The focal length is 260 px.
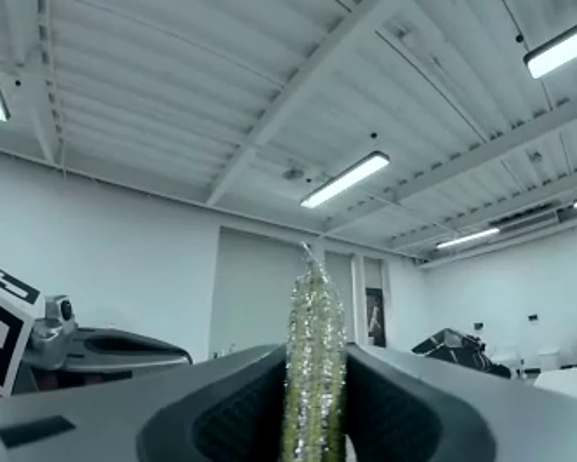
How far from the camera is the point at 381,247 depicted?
4911mm

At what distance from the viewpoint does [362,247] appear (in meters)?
4.97

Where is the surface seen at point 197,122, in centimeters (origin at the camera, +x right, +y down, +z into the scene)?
(-85.2, -98.4, 226.9)

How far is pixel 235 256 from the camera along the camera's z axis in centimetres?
369.8

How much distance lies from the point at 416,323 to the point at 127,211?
18.091ft

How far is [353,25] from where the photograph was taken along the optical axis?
1181mm

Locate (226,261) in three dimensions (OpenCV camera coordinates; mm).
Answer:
(-851, 420, 3610)

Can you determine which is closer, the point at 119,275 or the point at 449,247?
the point at 119,275

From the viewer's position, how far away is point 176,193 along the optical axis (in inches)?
126.02

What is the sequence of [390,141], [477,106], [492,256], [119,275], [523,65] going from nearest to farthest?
[523,65] < [477,106] < [390,141] < [119,275] < [492,256]

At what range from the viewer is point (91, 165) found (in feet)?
8.91

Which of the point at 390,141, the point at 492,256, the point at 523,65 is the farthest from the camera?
the point at 492,256

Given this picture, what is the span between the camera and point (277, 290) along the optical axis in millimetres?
3906

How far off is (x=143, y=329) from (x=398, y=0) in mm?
3645

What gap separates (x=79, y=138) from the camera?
2446 millimetres

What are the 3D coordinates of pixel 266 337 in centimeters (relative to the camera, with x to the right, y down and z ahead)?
(-32.2, 150.6, 360.4)

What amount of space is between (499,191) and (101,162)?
17.392ft

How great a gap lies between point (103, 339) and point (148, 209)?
3.38m

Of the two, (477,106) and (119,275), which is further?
(119,275)

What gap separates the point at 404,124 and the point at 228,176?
1818 mm

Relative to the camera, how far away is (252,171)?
9.837 ft

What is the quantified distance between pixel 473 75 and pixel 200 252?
3.47m

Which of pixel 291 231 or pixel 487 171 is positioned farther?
pixel 291 231
